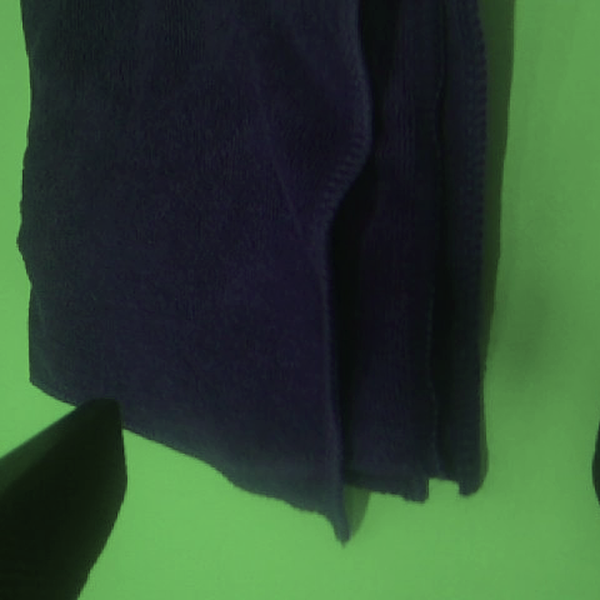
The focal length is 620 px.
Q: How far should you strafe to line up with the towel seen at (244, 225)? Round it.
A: Left 3 centimeters
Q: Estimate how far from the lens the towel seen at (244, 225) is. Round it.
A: 18 centimeters
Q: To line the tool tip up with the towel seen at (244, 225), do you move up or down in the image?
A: Up
